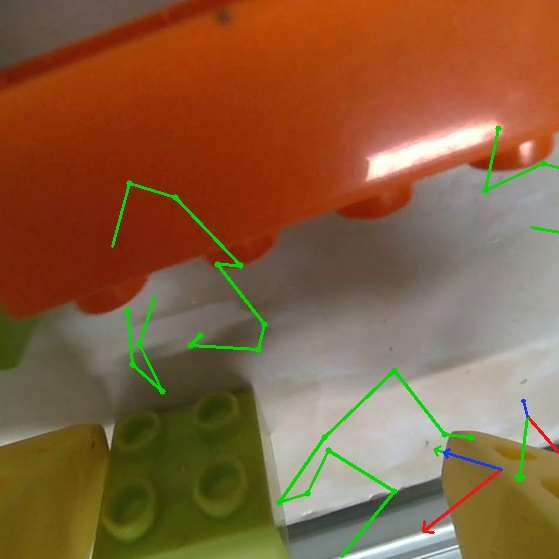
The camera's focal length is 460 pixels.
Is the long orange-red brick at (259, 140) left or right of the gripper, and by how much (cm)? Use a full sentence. I need to move sideways to line up with the long orange-red brick at (259, 140), and the move is 0.2 cm left.
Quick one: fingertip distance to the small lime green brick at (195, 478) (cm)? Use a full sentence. The separation between the fingertips and the small lime green brick at (195, 478) measures 1.8 cm.
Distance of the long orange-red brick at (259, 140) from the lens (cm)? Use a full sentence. From the viewpoint of this photo, the long orange-red brick at (259, 140) is 4.0 cm away.
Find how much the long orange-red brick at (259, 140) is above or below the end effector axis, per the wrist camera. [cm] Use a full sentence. In the end effector frame, the vertical misalignment between the approach axis and the long orange-red brick at (259, 140) is 6.6 cm up.
